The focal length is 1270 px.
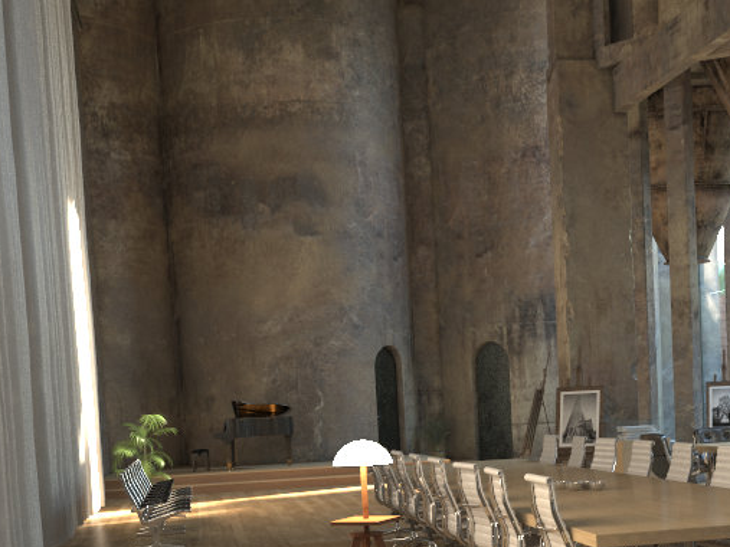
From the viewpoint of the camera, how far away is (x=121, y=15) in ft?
86.6

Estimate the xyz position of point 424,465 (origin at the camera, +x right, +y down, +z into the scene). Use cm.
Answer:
(61, 199, 1313)

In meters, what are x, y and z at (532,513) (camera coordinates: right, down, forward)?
(0.95, 1.35, 7.09)

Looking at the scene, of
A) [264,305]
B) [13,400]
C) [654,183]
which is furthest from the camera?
[264,305]

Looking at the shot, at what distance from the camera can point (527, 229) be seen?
26399mm

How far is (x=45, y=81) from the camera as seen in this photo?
1646 cm

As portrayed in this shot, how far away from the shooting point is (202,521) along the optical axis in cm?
1653

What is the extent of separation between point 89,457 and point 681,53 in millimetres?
9782

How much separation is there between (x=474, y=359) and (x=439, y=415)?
1.60 meters

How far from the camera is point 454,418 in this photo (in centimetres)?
2717

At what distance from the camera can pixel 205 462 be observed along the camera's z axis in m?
25.9

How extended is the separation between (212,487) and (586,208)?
821cm

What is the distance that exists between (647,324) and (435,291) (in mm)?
7865

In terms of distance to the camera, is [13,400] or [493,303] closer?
[13,400]

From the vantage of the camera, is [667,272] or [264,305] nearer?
[264,305]

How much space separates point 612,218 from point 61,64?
8.27 metres

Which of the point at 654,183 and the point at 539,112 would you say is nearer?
the point at 654,183

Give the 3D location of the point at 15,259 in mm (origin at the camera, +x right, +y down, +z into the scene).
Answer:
(-3124, -91, 11828)

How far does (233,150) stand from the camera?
25.9m

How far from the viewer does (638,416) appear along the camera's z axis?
1947 cm

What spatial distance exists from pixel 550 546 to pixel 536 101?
2074cm

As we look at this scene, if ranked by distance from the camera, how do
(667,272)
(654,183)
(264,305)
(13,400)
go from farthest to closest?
(667,272)
(264,305)
(654,183)
(13,400)

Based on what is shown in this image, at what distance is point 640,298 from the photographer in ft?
68.0
